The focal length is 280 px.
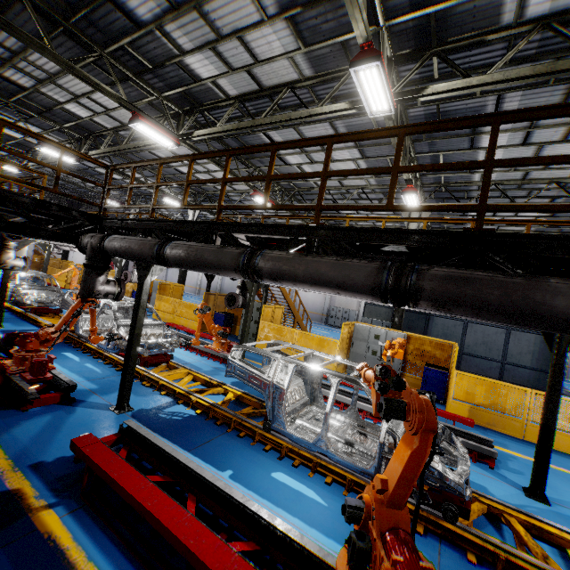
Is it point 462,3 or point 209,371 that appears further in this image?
point 209,371

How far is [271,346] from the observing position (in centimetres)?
768

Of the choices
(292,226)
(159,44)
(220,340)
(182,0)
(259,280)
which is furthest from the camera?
(220,340)

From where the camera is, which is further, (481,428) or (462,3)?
(481,428)

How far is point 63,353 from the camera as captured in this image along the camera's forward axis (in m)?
8.98

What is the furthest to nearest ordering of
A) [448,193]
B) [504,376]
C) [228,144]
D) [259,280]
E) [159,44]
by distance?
[504,376] → [448,193] → [228,144] → [159,44] → [259,280]

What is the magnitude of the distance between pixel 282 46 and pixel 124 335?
883cm

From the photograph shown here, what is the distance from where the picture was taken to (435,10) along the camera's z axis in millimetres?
5613

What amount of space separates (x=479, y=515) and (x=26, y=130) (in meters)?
11.0

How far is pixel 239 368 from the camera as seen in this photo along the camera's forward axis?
19.7 ft

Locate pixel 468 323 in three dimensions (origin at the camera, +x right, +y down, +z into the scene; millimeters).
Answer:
(10676, 2260, 16625)

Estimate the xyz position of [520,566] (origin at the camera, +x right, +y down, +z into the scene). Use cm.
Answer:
(313, 375, 379)

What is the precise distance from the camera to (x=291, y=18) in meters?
6.38

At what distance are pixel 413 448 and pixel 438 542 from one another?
9.06ft

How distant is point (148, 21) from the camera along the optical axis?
712cm

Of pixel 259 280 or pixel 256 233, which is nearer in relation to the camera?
pixel 259 280

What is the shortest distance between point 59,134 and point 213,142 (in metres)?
9.15

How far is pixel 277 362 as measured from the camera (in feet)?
18.7

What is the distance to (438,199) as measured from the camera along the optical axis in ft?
49.3

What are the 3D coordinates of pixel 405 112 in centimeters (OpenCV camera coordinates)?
(371, -529, 875)

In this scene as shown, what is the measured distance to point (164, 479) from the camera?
414cm

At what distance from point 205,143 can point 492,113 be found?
1263cm

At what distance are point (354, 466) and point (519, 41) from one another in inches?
356
